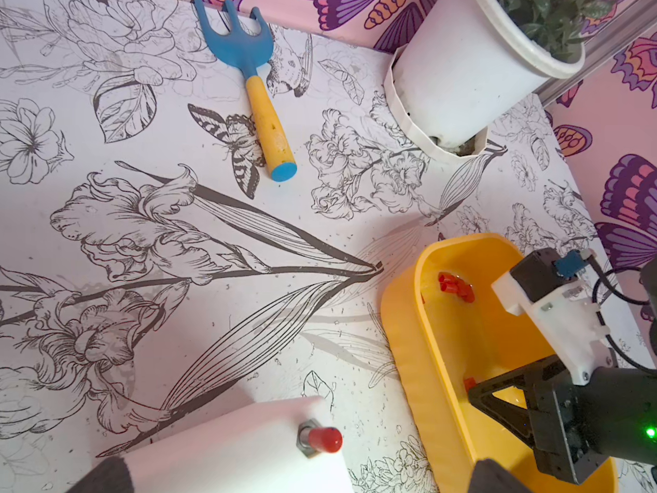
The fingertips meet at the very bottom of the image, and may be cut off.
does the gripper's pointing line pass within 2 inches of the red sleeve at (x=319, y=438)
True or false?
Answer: true
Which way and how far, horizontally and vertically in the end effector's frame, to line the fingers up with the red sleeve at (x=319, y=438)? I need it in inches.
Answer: right by 0.3 inches, then down by 1.2 inches
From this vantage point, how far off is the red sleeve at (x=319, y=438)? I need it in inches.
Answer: 5.6 inches
